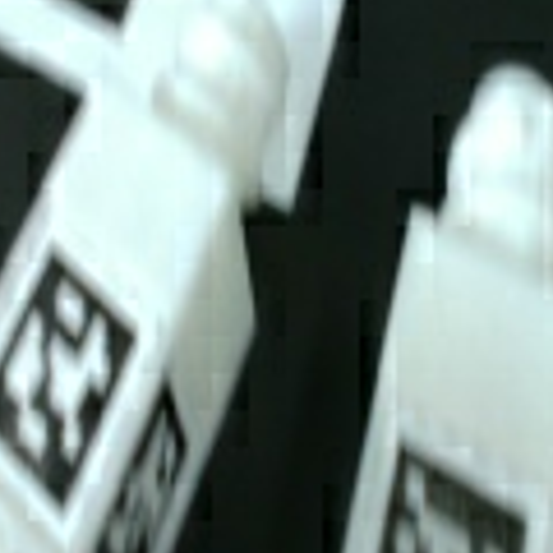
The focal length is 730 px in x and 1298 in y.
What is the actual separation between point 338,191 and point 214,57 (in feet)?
0.113

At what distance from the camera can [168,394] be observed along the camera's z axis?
0.124 metres

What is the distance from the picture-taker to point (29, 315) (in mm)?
124

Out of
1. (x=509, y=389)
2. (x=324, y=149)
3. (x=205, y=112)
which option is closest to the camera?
(x=509, y=389)

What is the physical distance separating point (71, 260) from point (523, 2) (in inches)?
4.31

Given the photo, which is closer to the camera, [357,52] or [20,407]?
[20,407]

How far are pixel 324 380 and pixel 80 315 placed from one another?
0.050 metres

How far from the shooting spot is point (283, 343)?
0.496 feet

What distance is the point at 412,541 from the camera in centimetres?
10.7

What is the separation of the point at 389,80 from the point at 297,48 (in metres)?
0.022

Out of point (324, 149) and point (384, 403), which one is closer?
point (384, 403)

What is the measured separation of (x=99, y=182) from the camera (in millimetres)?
130

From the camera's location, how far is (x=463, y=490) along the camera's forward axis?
0.354 feet

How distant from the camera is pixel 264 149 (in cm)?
14.9

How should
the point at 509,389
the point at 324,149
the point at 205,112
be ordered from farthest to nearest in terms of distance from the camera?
the point at 324,149 → the point at 205,112 → the point at 509,389

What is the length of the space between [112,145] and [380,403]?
5.5 centimetres

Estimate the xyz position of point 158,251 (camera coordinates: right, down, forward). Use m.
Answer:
(-0.020, -0.002, 0.125)

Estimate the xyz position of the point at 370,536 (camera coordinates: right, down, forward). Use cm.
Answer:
(1.4, 2.2, 10.7)

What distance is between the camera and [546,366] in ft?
0.368

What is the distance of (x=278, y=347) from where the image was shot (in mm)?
151

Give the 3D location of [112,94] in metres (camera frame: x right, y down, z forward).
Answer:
(-0.030, -0.019, 0.135)

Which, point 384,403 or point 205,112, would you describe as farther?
point 205,112

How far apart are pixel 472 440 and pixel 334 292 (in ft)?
0.159
